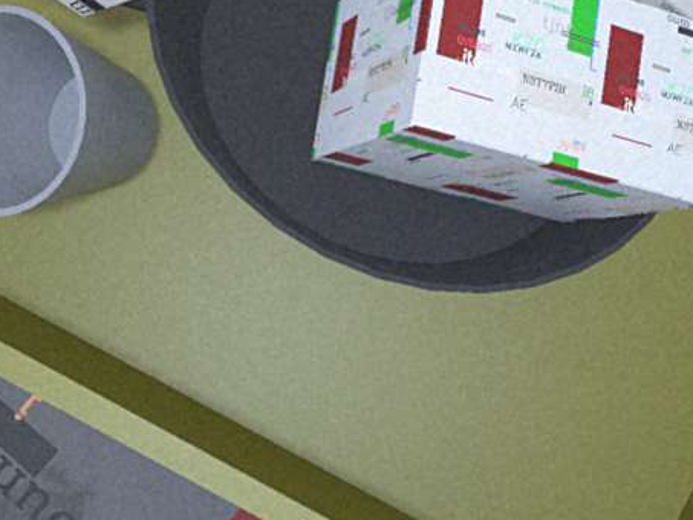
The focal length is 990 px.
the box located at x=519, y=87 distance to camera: 33.0 cm.
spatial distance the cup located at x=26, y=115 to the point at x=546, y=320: 26.9 cm.
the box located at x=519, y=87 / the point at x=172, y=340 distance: 22.7 cm.
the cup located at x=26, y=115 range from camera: 46.0 cm.
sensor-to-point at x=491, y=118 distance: 32.5 cm.
